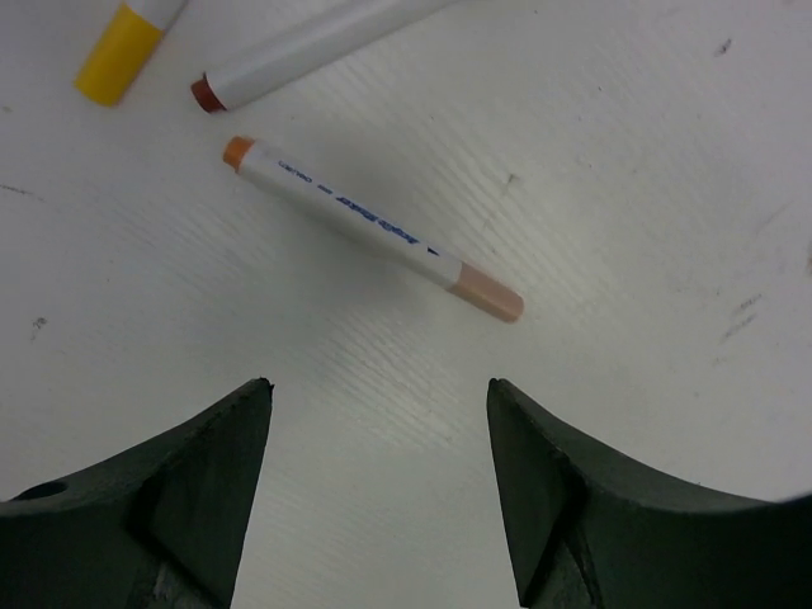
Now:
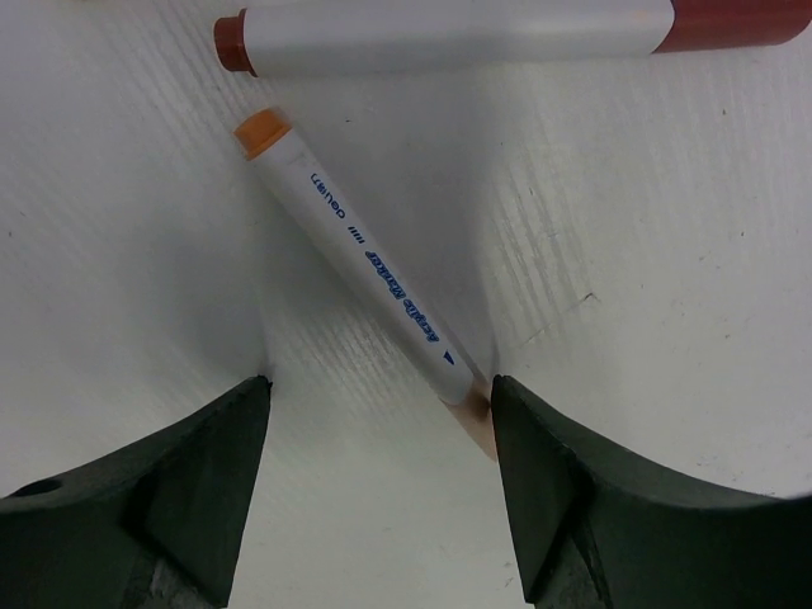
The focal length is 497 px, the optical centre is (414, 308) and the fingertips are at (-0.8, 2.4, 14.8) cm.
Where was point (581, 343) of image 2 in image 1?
[524, 217]
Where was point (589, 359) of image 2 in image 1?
[537, 228]
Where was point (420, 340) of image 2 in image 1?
[403, 247]
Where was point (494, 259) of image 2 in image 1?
[429, 176]
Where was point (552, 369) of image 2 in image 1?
[513, 247]
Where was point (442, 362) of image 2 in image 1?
[428, 257]
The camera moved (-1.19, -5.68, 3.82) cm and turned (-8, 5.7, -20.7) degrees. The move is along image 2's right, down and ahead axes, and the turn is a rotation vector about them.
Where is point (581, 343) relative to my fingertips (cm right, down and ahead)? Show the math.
Match in image 1: (524, 217)
Lens distortion: small
Corrected for the turn = (524, 217) rotated by (8, -5.7, 20.7) degrees = (514, 184)
Shift in y = 184 - 343 = -159 px
Pixels from centre = 184 - 308 = -124 px
Depth = (focal length * move down - pixels from centre * move ahead) / shift = (497 * (-5.68) - (-124) * 3.82) / (-159) = (-2822.96 - (-473.68)) / (-159) = -2349.28 / (-159) = 14.8 cm
Right of the camera = (x - centre x) * depth / focal length = (581 - 414) * 14.8 / 497 = 5.0 cm
Down from the camera = (y - centre y) * depth / focal length = (343 - 308) * 14.8 / 497 = 1.0 cm
From the fingertips = (right, down, depth) - fingertips = (5.0, 1.0, 14.8) - (-0.8, 2.4, 14.8) = (5.8, -1.4, 0.0) cm
Between the fingers? no
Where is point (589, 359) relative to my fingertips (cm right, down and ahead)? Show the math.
Match in image 1: (537, 228)
Lens distortion: small
Corrected for the turn = (537, 228) rotated by (8, -5.7, 20.7) degrees = (522, 200)
Shift in y = 200 - 359 = -159 px
Pixels from centre = 200 - 308 = -108 px
Depth = (focal length * move down - pixels from centre * move ahead) / shift = (497 * (-5.68) - (-108) * 3.82) / (-159) = (-2822.96 - (-412.56)) / (-159) = -2410.4 / (-159) = 15.2 cm
Right of the camera = (x - centre x) * depth / focal length = (589 - 414) * 15.2 / 497 = 5.4 cm
Down from the camera = (y - centre y) * depth / focal length = (359 - 308) * 15.2 / 497 = 1.6 cm
From the fingertips = (right, down, depth) - fingertips = (5.4, 1.6, 15.2) - (-0.8, 2.4, 14.8) = (6.2, -0.8, 0.4) cm
Between the fingers? no
